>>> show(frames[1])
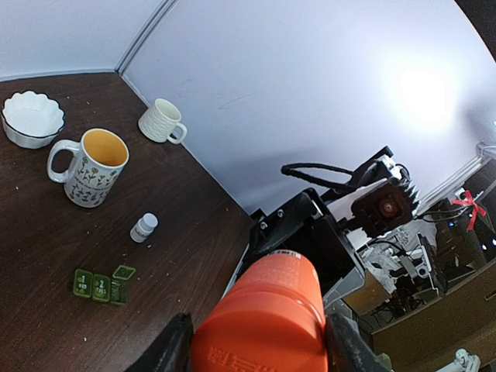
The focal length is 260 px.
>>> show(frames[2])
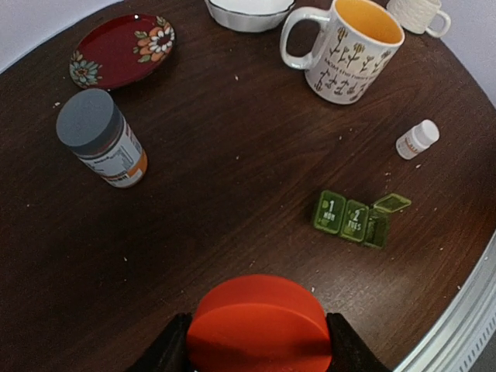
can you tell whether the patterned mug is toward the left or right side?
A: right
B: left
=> A
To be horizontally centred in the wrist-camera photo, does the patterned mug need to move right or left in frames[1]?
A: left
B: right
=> B
